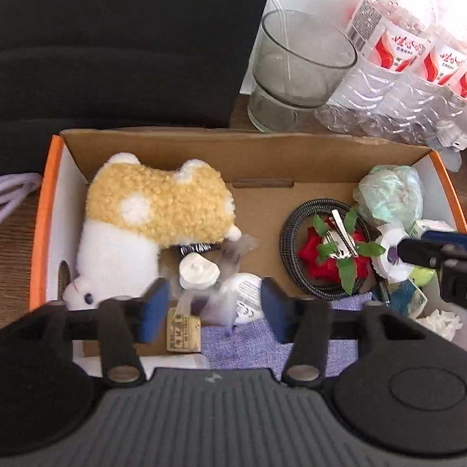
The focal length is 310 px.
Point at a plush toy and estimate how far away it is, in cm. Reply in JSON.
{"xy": [141, 209], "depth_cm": 18.3}
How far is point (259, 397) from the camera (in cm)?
5.2
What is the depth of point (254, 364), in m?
0.186
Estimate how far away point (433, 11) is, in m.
0.173
